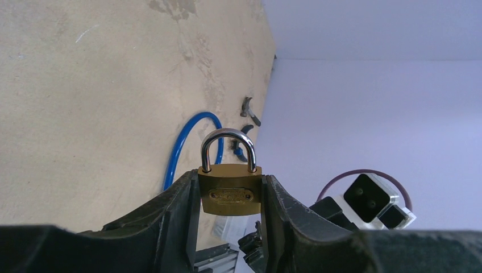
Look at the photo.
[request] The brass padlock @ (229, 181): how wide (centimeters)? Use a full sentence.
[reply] Side to side, the width of the brass padlock @ (229, 181) is about 3.5 centimeters.
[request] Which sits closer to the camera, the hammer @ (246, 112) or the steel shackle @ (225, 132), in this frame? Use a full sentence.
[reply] Looking at the hammer @ (246, 112) and the steel shackle @ (225, 132), the camera sits closer to the steel shackle.
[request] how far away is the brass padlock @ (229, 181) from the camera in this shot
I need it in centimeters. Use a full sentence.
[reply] The z-distance from the camera to the brass padlock @ (229, 181) is 13.0 centimeters.
